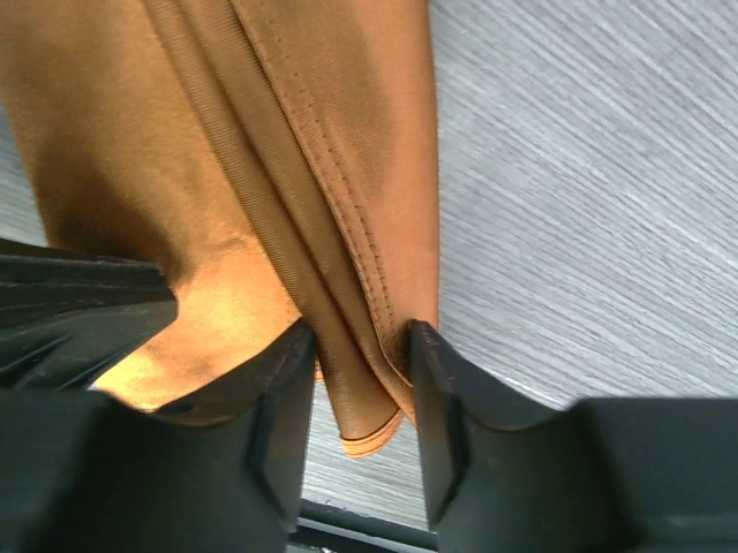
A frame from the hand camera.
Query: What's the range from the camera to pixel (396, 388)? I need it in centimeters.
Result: 14.5 cm
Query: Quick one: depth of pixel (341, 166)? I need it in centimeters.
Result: 11.6 cm
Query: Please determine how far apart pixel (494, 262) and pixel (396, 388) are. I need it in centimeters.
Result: 5.6 cm
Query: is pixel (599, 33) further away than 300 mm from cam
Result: no
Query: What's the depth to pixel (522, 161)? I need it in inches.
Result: 5.5 in
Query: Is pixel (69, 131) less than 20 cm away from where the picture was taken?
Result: yes
